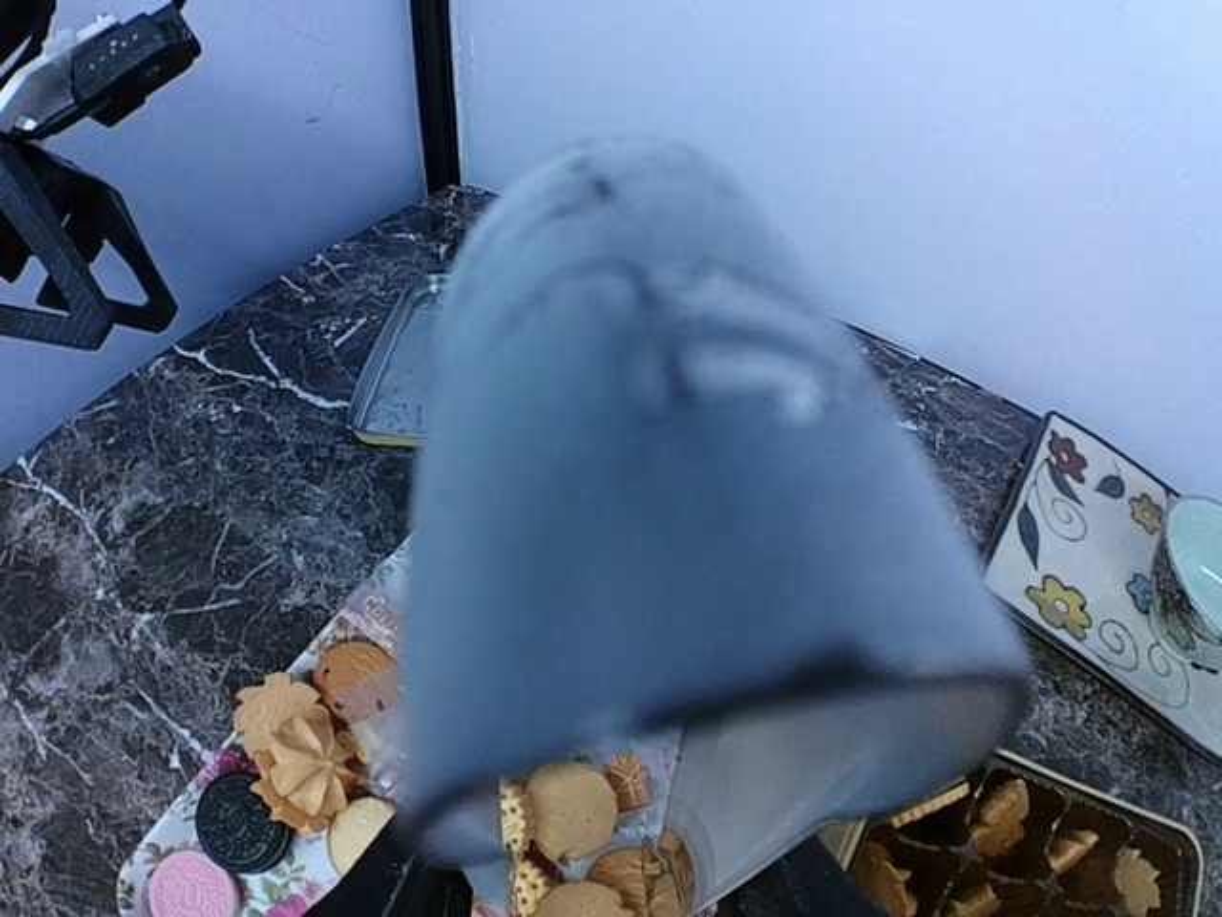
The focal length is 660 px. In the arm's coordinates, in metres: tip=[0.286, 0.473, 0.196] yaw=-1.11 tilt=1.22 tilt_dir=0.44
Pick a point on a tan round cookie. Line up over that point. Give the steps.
Tan round cookie: at (575, 810)
Going straight down, the gripper lands at: (576, 898)
Error right in the picture ~ 0.000 m
Error up in the picture ~ 0.037 m
Picture right, in the arm's axes = (cos(yaw), sin(yaw)) = (cos(-1.11), sin(-1.11)) = (0.445, -0.896)
Picture up, in the arm's axes = (-sin(yaw), cos(yaw)) = (0.896, 0.445)
Move = error right * picture right + error up * picture up = 0.000 * (0.445, -0.896) + 0.037 * (0.896, 0.445) = (0.033, 0.016) m
Target = tip + move = (0.286, 0.473) + (0.033, 0.016) = (0.319, 0.489) m
Distance to move = sqrt(0.033**2 + 0.016**2) = 0.037 m
Already lined up (within 0.02 m)? 0.037 >= 0.02, so no
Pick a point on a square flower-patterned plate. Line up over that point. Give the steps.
Square flower-patterned plate: at (1072, 558)
Going straight down, the gripper lands at: (576, 898)
Error right in the picture ~ 0.311 m
Error up in the picture ~ 0.161 m
Picture right, in the arm's axes = (cos(yaw), sin(yaw)) = (cos(-1.11), sin(-1.11)) = (0.445, -0.896)
Picture up, in the arm's axes = (-sin(yaw), cos(yaw)) = (0.896, 0.445)
Move = error right * picture right + error up * picture up = 0.311 * (0.445, -0.896) + 0.161 * (0.896, 0.445) = (0.283, -0.207) m
Target = tip + move = (0.286, 0.473) + (0.283, -0.207) = (0.569, 0.266) m
Distance to move = sqrt(0.283**2 + (-0.207)**2) = 0.351 m
Already lined up (within 0.02 m)? 0.351 >= 0.02, so no
